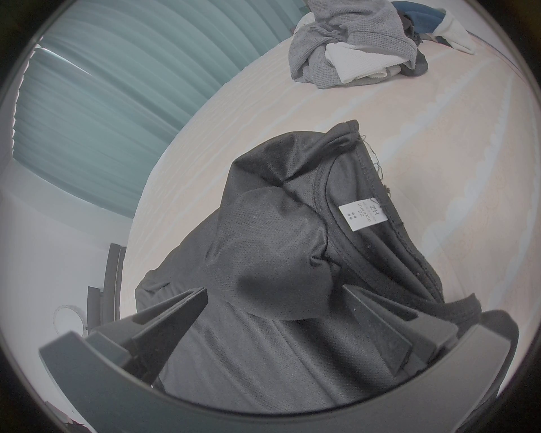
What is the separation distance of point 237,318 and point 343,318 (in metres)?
0.10

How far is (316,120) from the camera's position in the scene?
0.519 feet

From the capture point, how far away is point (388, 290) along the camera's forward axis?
69mm

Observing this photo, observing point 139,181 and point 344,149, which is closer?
point 344,149

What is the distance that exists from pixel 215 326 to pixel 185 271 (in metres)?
0.10

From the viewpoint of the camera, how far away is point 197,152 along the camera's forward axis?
1.177 ft

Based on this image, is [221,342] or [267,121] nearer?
[221,342]

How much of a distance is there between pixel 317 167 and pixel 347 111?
0.09 metres

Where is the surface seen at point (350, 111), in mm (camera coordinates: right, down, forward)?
(94, -123, 134)

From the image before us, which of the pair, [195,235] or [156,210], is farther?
[156,210]

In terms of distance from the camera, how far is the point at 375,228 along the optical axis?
0.08 m

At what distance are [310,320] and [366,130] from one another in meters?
0.18

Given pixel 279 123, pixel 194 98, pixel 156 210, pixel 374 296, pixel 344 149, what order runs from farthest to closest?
pixel 194 98 → pixel 156 210 → pixel 279 123 → pixel 344 149 → pixel 374 296

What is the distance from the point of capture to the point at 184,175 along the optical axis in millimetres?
354

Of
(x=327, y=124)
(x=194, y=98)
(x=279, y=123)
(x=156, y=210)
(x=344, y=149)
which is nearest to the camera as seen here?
(x=344, y=149)

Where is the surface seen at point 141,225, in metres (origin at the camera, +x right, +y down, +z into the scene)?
(-0.593, 0.039, 0.534)

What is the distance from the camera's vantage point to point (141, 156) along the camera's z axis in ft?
3.77

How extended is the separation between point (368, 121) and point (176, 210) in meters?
0.38

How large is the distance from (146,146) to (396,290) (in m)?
1.83

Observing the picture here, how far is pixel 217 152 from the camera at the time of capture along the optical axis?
27.6cm

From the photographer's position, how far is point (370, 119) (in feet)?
0.39

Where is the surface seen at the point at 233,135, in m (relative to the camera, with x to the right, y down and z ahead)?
(-0.073, -0.162, 0.265)

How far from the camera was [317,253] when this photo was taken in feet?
0.33
